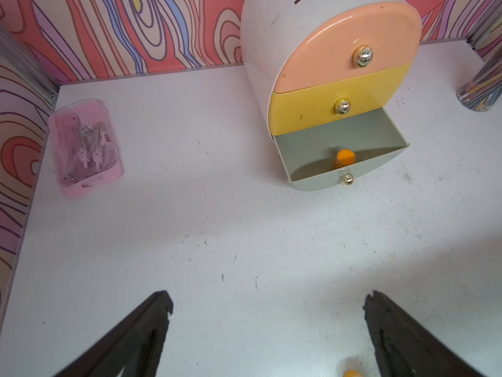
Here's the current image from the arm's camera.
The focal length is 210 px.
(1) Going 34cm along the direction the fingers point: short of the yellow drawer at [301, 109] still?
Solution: no
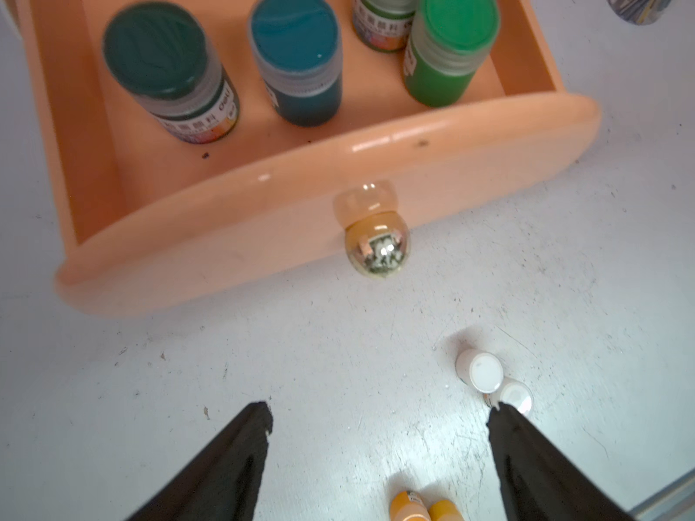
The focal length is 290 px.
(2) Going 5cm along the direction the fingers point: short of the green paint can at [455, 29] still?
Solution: yes
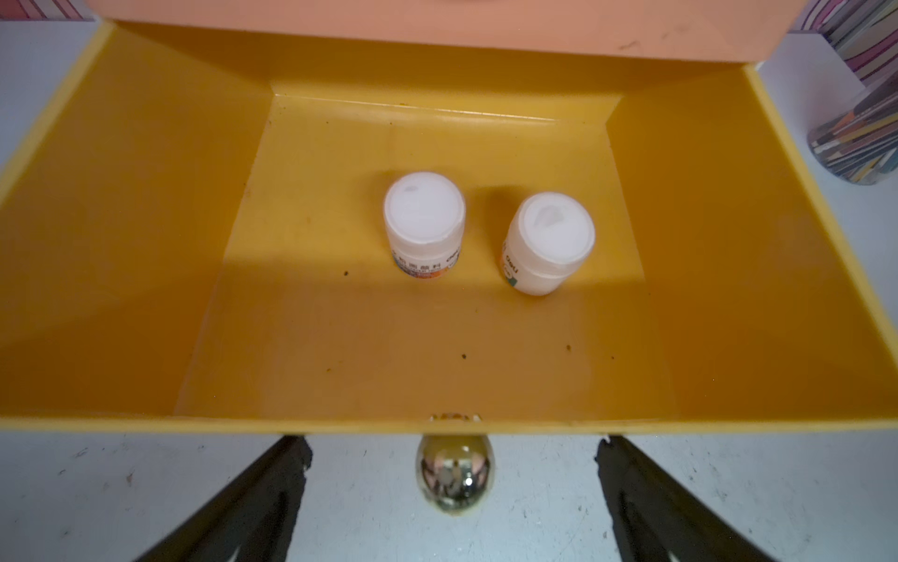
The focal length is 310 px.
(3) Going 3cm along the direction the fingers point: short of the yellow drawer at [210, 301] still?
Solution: yes
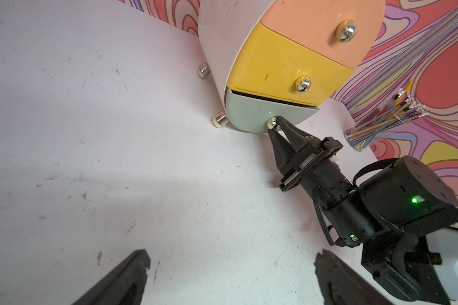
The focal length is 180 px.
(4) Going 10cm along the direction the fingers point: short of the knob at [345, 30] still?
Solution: yes
